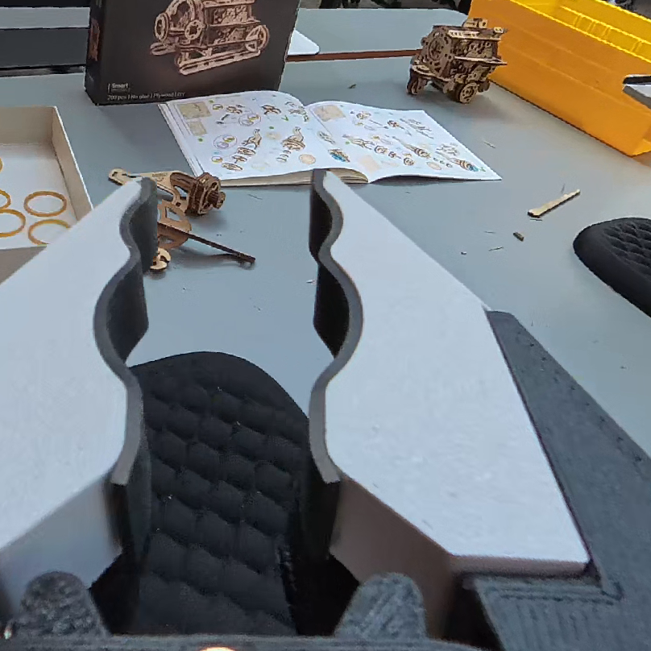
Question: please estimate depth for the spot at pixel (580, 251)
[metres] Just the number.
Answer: 0.560

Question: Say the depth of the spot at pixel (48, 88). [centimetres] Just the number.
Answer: 53.5

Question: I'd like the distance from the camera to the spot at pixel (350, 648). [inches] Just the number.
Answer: 2.3

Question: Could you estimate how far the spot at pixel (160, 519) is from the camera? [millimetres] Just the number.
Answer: 267

